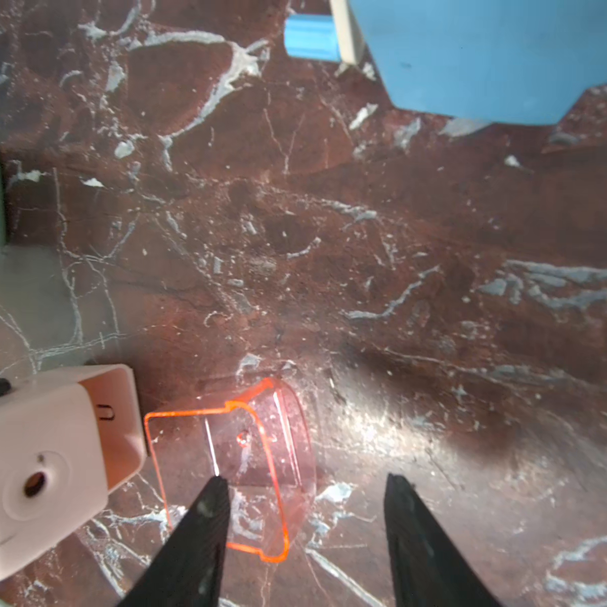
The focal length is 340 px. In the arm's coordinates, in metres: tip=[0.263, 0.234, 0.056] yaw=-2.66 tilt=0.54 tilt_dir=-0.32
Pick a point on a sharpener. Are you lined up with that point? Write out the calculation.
Sharpener: at (10, 474)
Where the gripper would land: (351, 424)
Offset right in the image ≈ -0.105 m
Offset up in the image ≈ -0.009 m
Image right, in the arm's axes = (cos(yaw), sin(yaw)) = (cos(-2.66), sin(-2.66)) = (-0.886, -0.463)
Image up, in the arm's axes = (-sin(yaw), cos(yaw)) = (0.463, -0.886)
Move = offset right * image right + offset up * image up = -0.105 * (-0.886, -0.463) + (-0.009) * (0.463, -0.886) = (0.089, 0.057) m
Target = tip + move = (0.263, 0.234) + (0.089, 0.057) = (0.352, 0.291) m
Length of the move = sqrt(0.089^2 + 0.057^2) = 0.106 m
Lined up (within 0.02 m)? 0.106 >= 0.02, so no
